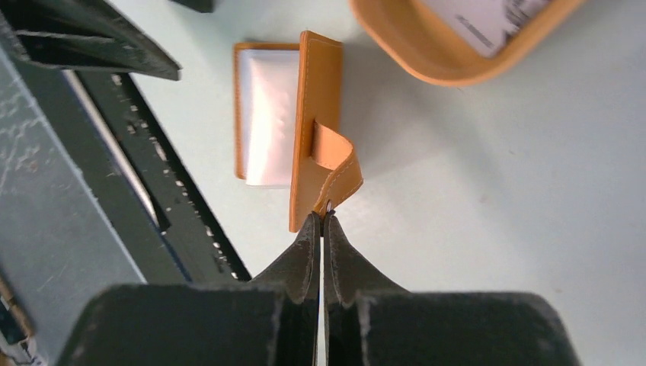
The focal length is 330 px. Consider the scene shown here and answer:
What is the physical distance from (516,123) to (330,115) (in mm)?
110

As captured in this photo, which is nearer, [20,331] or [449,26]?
[449,26]

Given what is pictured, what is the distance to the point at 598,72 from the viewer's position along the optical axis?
6.78 inches

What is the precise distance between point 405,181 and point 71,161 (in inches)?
13.84

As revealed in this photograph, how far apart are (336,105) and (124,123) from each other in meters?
0.220

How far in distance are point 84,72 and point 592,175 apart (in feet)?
1.371

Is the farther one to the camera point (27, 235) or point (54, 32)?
point (27, 235)

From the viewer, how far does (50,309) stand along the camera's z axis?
1.503 feet

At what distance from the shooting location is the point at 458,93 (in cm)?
20.0

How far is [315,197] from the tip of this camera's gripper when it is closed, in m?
0.041

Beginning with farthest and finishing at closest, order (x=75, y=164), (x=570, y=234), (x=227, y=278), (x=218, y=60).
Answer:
(x=75, y=164) → (x=227, y=278) → (x=218, y=60) → (x=570, y=234)

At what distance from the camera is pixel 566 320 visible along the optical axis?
0.212 meters

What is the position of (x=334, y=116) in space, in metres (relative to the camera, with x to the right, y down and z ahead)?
(0.006, -0.044, 0.216)

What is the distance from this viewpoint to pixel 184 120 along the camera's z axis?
28.4 centimetres

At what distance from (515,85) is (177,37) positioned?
25.1cm

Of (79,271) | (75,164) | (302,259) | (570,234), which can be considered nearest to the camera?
(302,259)

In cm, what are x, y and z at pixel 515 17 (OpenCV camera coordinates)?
(9.8, -8.6, 16.8)

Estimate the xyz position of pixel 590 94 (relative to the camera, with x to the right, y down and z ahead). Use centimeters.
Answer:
(14.3, -4.8, 17.6)

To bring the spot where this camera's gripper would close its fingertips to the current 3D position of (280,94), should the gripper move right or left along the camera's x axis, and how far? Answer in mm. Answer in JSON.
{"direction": "left", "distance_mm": 29}

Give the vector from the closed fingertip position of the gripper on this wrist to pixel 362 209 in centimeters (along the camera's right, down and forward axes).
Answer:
(2.9, 0.3, 9.5)

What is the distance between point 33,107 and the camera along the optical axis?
13.80 inches

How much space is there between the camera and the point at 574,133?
18.3 cm

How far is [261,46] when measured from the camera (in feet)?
0.777

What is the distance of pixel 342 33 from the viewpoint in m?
0.215

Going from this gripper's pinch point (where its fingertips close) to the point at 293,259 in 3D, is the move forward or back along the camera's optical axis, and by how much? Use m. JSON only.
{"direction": "back", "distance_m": 0.058}

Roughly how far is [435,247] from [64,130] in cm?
38.2

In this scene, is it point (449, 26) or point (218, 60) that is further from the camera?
point (218, 60)
